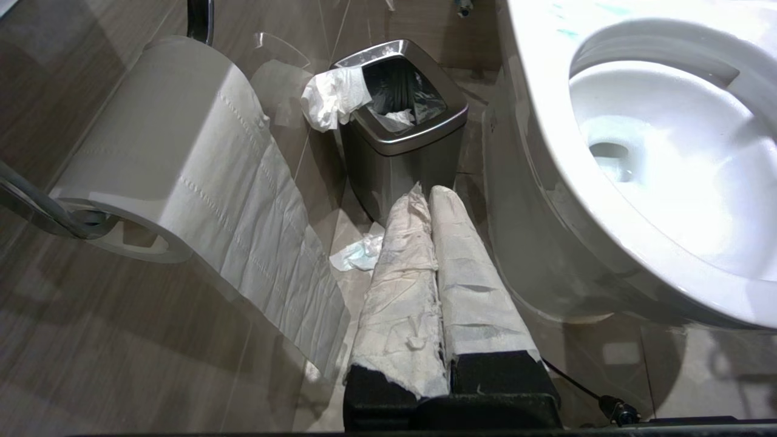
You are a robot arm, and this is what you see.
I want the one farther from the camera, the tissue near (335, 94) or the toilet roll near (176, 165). the tissue
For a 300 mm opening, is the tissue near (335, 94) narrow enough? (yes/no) yes
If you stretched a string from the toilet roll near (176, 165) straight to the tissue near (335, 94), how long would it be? 501 mm
